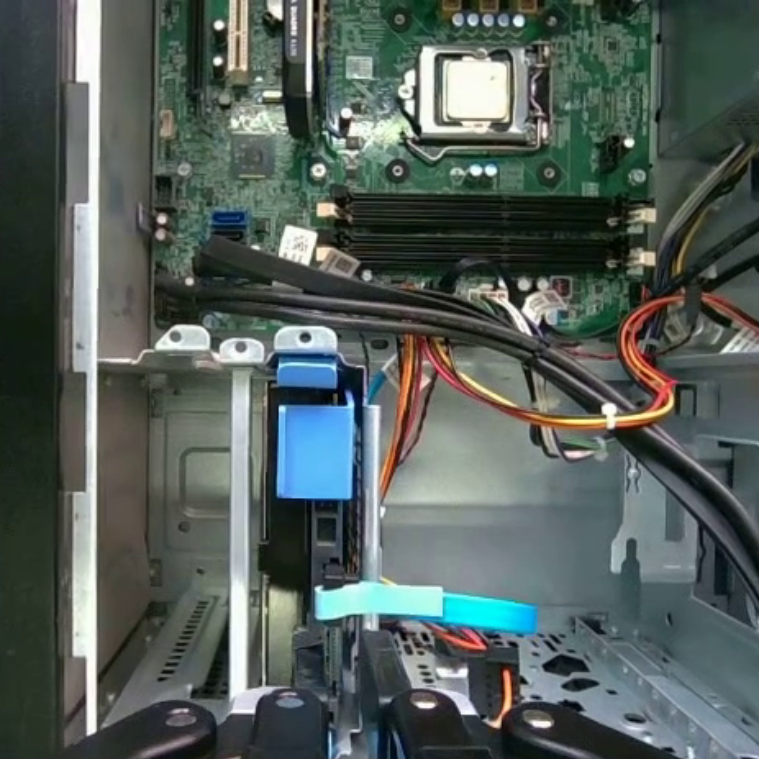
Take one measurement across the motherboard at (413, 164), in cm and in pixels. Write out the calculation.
Real span ≈ 24.4 cm
Edge pixels: (154, 164), (648, 164)
Span in the image = 648 - 154 = 494 px
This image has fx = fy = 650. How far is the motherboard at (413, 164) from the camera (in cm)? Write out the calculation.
Distance from the camera = focal length * real span / span in the image = 650 * 24.4 / 494 = 32.1 cm
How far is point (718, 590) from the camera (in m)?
0.326
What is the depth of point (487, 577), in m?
0.337
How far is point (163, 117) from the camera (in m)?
0.317
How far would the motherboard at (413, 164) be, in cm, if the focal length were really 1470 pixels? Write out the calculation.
Distance from the camera = focal length * real span / span in the image = 1470 * 24.4 / 494 = 72.6 cm
